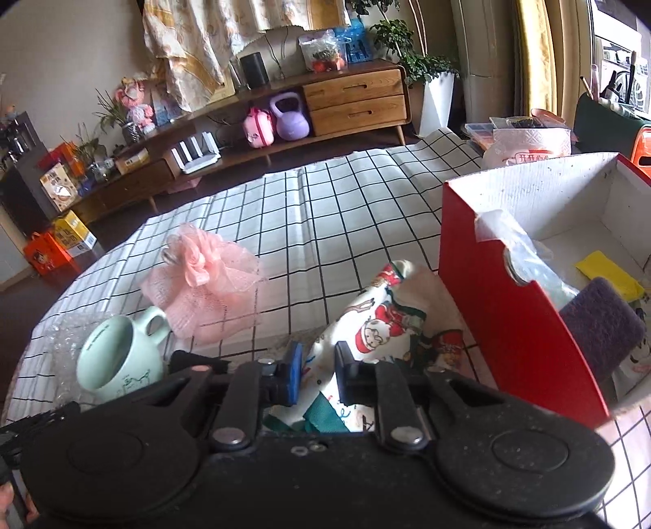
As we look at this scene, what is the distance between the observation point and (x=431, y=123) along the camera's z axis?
1.465 metres

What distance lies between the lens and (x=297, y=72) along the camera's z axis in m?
1.496

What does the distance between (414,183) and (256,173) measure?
1433mm

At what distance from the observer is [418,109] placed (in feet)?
4.647

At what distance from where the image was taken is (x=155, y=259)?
1.479ft

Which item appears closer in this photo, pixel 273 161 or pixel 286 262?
pixel 286 262

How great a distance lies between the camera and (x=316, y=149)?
5.496 ft

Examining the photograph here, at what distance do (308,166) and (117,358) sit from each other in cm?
43.8

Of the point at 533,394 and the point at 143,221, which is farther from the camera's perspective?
the point at 143,221

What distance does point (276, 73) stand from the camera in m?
1.500

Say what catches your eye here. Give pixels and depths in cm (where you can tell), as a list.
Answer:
- printed cloth [379,322]
- red box [513,309]: 16.6 cm

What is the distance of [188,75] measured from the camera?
1334 millimetres

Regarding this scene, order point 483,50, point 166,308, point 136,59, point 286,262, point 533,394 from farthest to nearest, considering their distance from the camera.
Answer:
point 136,59
point 483,50
point 286,262
point 166,308
point 533,394

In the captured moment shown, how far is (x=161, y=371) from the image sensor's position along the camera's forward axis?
0.260 m

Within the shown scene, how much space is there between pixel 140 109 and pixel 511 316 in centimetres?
209.2

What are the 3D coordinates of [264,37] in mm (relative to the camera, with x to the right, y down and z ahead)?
(-321, -1377, 1321)

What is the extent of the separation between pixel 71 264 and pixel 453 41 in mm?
2912

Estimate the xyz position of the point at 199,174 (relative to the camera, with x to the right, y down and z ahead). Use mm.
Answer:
(-695, -594, 1590)
